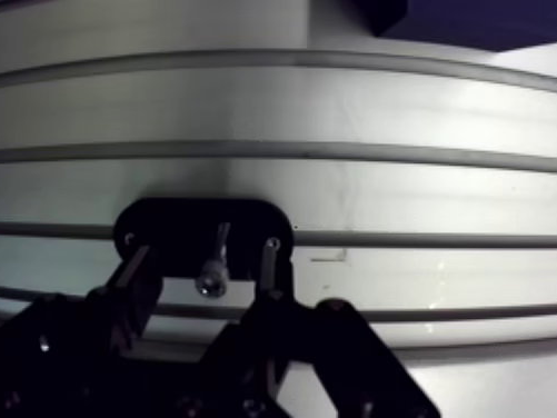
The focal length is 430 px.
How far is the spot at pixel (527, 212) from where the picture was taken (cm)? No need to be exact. 23
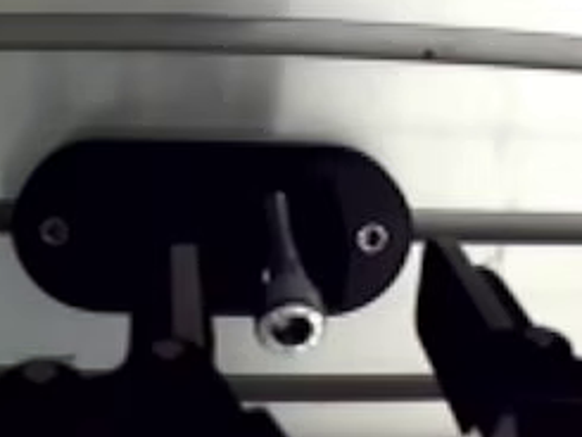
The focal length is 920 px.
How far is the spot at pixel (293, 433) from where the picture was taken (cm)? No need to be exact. 27
